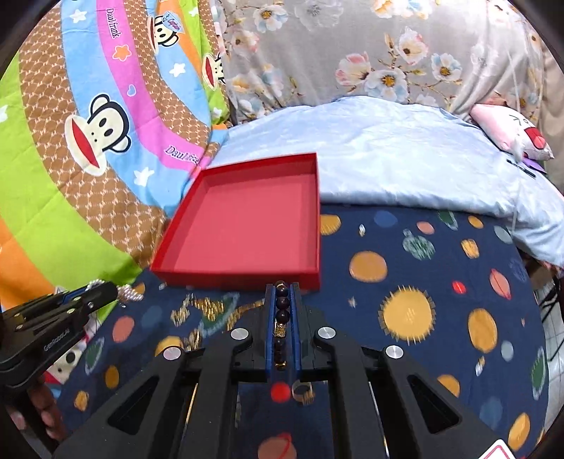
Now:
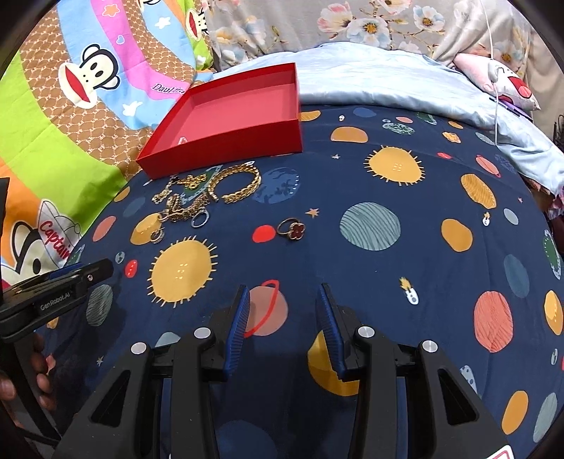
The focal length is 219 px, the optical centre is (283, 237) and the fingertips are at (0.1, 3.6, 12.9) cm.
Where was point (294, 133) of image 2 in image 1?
[313, 279]
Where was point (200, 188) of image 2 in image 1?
[219, 321]
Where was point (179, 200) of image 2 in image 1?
[199, 336]
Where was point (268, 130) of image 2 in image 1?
[286, 273]
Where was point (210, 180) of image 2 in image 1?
[229, 317]
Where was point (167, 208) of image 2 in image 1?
[188, 341]
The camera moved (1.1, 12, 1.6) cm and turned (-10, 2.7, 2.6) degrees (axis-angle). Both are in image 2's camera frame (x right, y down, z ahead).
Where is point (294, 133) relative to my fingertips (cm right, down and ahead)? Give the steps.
Match in image 1: (313, 279)
Lens distortion: too large to triangulate
Estimated depth: about 22.8 cm
Right of the camera: about 1.3 cm
Down from the camera: about -11.7 cm
Offset = (right, down, depth) - fingertips = (1.3, -11.7, 22.8) - (0.1, 3.6, 12.9) = (1.2, -15.3, 9.9) cm
Between the fingers? no
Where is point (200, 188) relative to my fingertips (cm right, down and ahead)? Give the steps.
Match in image 1: (219, 321)
Lens distortion: too large to triangulate
Estimated depth: about 24.1 cm
Right of the camera: about -9.7 cm
Down from the camera: about -5.8 cm
Offset = (right, down, depth) - fingertips = (-9.7, -5.8, 24.1) - (0.1, 3.6, 12.9) = (-9.8, -9.4, 11.2) cm
Between the fingers? no
